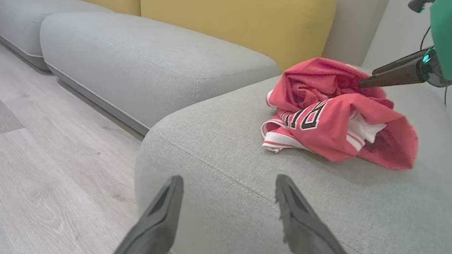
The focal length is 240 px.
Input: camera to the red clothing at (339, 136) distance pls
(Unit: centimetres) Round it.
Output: From where the picture was taken, the red clothing at (339, 136) is about 30 centimetres away.
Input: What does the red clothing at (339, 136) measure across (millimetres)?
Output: Edge to edge, the red clothing at (339, 136) spans 201 millimetres.
